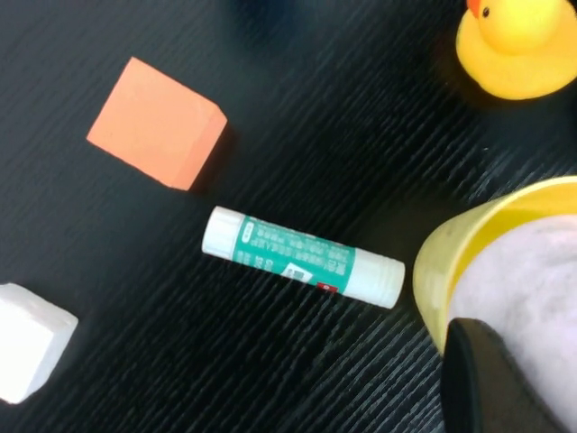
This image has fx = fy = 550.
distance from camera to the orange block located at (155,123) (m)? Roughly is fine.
0.22m

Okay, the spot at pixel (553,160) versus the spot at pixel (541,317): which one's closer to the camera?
the spot at pixel (541,317)

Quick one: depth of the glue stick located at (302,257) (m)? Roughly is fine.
0.23m

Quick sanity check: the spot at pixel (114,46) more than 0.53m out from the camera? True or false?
false

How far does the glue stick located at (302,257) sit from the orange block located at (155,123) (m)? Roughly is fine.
0.08m

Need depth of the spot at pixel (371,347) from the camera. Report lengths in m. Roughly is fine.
0.25m

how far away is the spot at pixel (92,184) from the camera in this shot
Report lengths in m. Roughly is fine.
0.26m

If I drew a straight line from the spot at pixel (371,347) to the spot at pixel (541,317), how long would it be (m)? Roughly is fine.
0.15m

